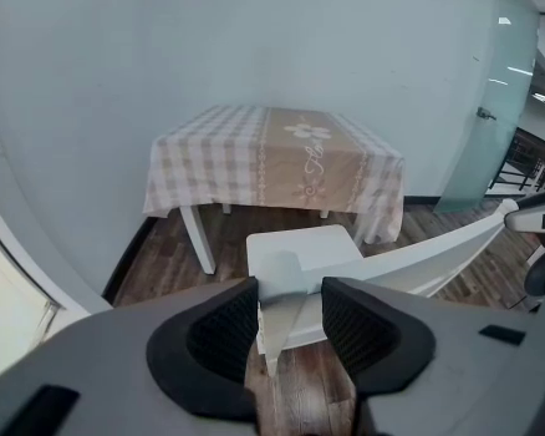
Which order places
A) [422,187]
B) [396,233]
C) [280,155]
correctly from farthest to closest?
[422,187]
[396,233]
[280,155]

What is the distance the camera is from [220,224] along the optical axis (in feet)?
4.290

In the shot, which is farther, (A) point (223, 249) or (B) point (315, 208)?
(A) point (223, 249)

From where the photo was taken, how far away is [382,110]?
980 mm

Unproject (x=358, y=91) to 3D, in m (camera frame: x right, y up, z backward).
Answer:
(0.525, 0.764, -0.912)

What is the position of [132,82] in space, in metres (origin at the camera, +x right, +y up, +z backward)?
(-0.811, 0.709, -0.765)

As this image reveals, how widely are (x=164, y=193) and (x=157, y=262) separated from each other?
664 mm

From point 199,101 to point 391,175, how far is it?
109.5 centimetres

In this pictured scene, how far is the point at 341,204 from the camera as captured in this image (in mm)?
633

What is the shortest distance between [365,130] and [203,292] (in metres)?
0.868

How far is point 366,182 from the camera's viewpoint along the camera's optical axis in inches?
22.28

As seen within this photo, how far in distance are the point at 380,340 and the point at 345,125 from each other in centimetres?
86.5

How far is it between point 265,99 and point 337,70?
46.4cm

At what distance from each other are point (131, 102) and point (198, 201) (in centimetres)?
79.9

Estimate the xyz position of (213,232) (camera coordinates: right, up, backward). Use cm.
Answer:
(-39.3, -10.0, -125.3)

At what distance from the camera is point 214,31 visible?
2.326 ft

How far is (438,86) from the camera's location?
0.822 meters

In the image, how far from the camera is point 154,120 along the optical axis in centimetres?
102.5

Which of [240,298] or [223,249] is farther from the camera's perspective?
[223,249]

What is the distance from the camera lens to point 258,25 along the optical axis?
69.0 cm

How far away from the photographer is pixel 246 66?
0.842 m

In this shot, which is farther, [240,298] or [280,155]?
[280,155]

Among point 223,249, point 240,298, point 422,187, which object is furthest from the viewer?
point 422,187
